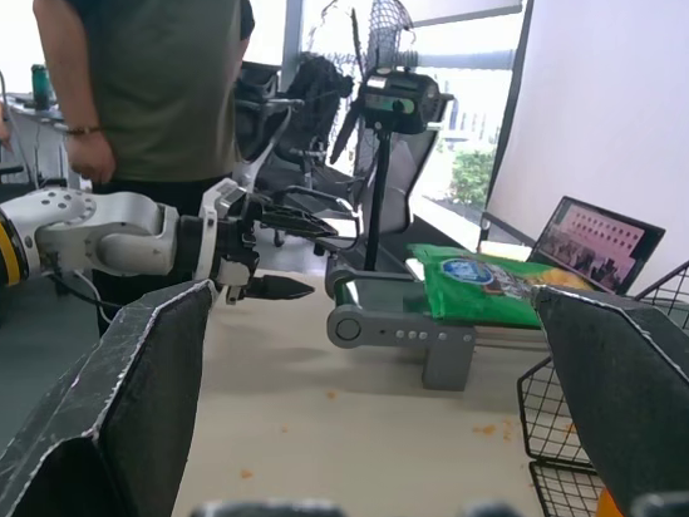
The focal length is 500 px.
Seen from the camera, point [131, 423] lies at a depth of 0.06 m.
Taking depth into account, point [531, 478] and point [96, 68] are 0.93 m apart.
In this image, the depth of point [497, 341] is roughly 0.47 m.
Point [96, 68] has a depth from the camera of 0.88 m.
Seen from the camera, of point [87, 226] and point [246, 339] the further one is point [246, 339].
